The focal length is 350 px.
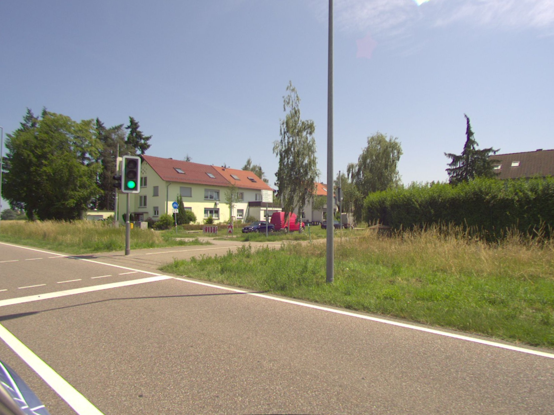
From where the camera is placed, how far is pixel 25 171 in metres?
52.8

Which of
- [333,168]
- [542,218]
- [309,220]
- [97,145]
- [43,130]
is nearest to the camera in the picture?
[333,168]

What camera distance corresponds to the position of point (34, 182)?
52.5 metres

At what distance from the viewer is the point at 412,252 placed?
9.92 meters

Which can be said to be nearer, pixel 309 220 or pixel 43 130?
pixel 43 130

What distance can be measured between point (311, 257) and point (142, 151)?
2851 inches

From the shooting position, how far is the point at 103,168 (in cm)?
6825

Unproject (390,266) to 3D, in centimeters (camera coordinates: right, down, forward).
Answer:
(300, 152, 909)

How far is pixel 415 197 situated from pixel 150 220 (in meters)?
38.4

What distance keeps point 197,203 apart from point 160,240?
30337 millimetres

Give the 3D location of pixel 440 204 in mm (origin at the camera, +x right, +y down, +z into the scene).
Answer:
(8176, -139, 17071)

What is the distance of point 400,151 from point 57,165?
46.5m

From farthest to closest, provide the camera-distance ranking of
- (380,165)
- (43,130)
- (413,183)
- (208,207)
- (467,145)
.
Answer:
(43,130) > (208,207) > (380,165) > (467,145) > (413,183)

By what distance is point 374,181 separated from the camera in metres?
38.7

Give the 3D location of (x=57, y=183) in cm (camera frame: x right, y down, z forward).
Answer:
(-3081, -324, 4924)

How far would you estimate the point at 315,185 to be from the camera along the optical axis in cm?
2625

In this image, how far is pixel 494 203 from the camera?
15.4 meters

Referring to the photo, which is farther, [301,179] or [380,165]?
[380,165]

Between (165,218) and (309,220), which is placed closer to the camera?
(165,218)

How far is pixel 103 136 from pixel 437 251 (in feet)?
232

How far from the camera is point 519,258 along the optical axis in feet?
24.3

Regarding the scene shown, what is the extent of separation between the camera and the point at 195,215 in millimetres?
49416

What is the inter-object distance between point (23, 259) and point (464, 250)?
612 inches
